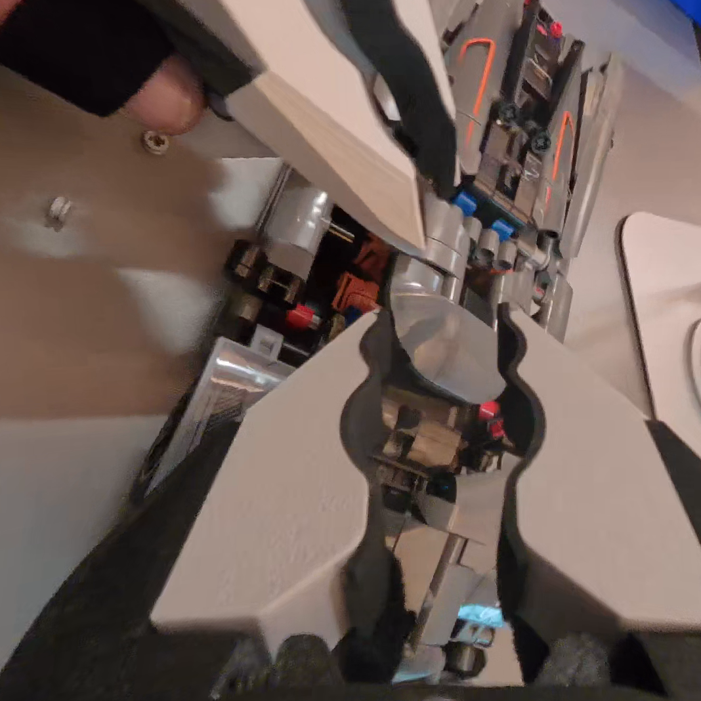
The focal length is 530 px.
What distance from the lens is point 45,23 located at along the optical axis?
0.112 meters

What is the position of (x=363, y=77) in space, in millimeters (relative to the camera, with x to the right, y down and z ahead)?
(4, -61, 122)

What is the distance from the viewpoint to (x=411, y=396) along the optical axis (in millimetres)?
167

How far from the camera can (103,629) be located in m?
0.067

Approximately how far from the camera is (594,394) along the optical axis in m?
0.093

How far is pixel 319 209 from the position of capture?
16.6 cm

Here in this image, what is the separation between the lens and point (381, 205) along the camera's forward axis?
13.5cm

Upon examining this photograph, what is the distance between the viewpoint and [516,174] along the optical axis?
17.9 cm

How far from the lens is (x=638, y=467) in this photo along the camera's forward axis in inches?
3.01

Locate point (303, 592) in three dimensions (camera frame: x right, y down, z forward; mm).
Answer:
(-5, 30, 67)

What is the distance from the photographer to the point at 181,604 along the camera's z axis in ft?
0.223

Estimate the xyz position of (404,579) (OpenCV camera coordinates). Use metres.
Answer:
(0.017, 0.066, 0.149)
